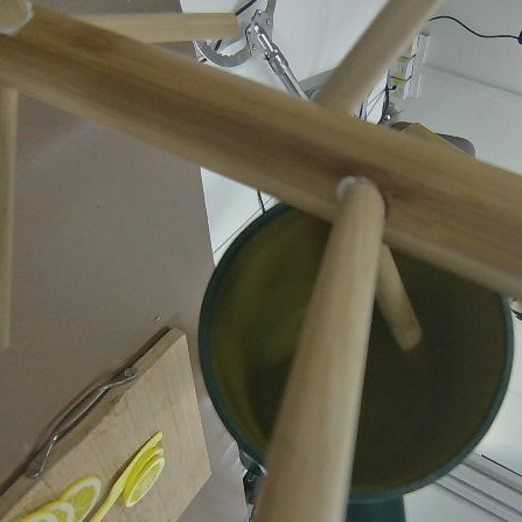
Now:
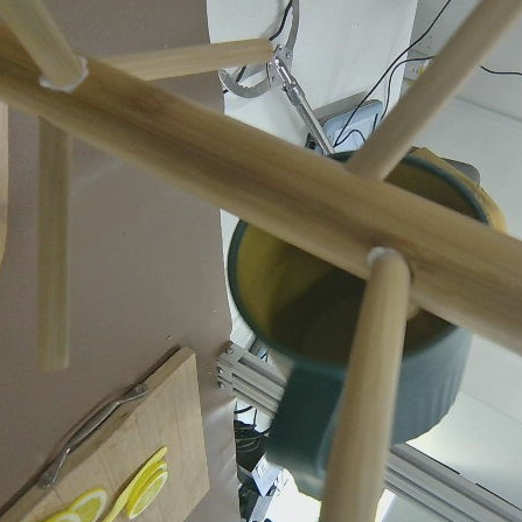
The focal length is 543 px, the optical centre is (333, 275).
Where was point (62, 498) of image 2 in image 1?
[52, 487]
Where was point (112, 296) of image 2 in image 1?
[91, 274]
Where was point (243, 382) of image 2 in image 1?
hidden
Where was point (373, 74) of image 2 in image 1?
hidden
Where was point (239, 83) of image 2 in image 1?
[218, 52]
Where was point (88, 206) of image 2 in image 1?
[55, 176]
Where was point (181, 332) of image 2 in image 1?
[169, 313]
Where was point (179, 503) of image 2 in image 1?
[180, 490]
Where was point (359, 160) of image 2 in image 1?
moved
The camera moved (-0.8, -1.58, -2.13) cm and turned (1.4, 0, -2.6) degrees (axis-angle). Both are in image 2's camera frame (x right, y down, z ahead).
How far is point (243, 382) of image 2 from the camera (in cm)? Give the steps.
Match in image 1: hidden, so can't triangulate
Depth ≈ 64.9 cm
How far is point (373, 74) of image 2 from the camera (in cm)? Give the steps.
Match in image 1: hidden, so can't triangulate
Depth ≈ 97.1 cm
